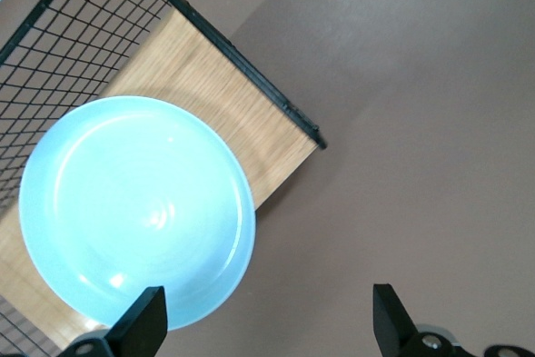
The plate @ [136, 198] sits 162mm from the gripper's fingertips.
